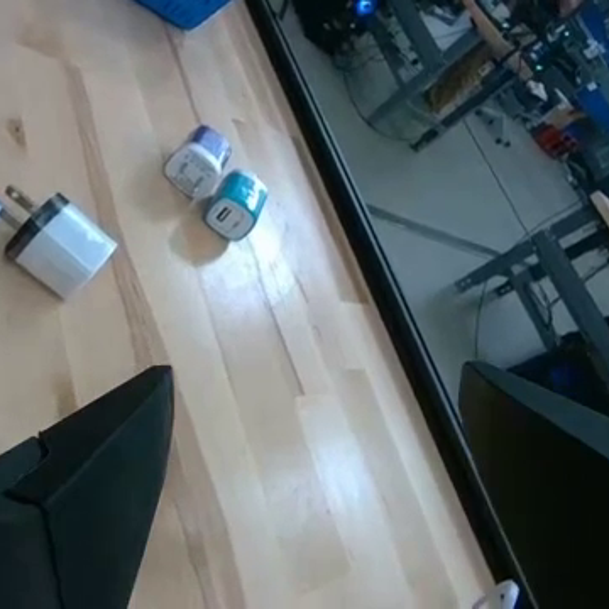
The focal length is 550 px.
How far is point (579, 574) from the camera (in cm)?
7.4
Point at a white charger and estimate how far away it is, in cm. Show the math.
Position in the image: (63, 247)
Opposite edges: (21, 266), (72, 205)
Apparent size = √((72 - 21)² + (266 - 205)²) = 80 px
True size ≈ 3.3 cm
Depth = focal length × true size / apparent size = 550 × 3.3 / 80 = 22.7 cm
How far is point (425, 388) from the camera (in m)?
0.421
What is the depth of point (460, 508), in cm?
39.1
